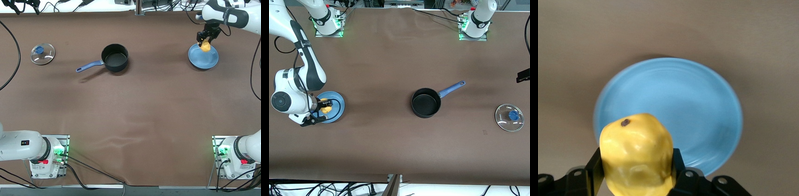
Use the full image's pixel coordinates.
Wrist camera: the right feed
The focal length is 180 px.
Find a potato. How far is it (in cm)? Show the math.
Location: (636, 157)
Opposite edges: (602, 161), (672, 156)
Apparent span = √((672 - 602)² + (161 - 156)²) = 70 px
True span ≈ 5.5 cm
Distance from the camera = focal length × true span / apparent span = 180 × 5.5 / 70 = 14.1 cm
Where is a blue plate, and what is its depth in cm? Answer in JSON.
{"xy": [688, 99], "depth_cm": 24.5}
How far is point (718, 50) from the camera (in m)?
0.232
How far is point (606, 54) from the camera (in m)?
0.241
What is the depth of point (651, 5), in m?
0.218
